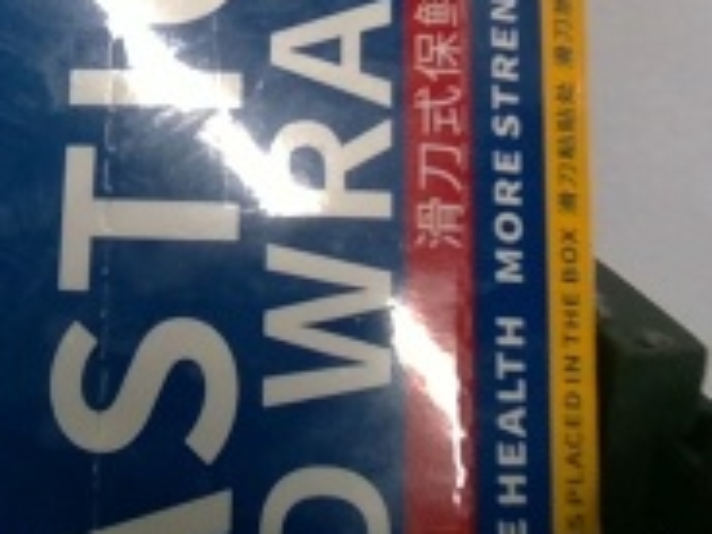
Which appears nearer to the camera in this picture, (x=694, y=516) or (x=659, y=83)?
(x=694, y=516)

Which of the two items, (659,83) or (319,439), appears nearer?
(319,439)

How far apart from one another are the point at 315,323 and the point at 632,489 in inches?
1.31

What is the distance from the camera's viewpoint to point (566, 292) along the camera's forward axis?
7.7 cm

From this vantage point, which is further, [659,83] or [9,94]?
[659,83]

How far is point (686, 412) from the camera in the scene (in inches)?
3.19

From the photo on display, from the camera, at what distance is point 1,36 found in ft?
0.23

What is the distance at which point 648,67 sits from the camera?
0.574 feet

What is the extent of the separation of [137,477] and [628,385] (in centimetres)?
4.3

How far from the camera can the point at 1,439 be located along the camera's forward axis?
6.6 cm

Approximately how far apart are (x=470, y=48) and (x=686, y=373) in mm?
34

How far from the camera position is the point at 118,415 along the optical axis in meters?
0.07

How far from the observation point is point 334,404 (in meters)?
0.07

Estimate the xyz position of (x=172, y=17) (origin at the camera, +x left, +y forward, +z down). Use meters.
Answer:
(0.016, 0.071, -0.022)

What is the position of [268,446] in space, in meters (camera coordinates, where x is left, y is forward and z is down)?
(0.007, 0.070, 0.015)

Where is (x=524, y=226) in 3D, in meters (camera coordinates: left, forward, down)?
(-0.014, 0.076, -0.004)

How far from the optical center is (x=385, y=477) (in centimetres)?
7.1

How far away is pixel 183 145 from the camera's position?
0.07 metres

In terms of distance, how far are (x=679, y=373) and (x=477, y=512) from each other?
0.02 meters

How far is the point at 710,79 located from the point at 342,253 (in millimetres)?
129

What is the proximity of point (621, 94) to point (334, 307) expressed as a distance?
120mm
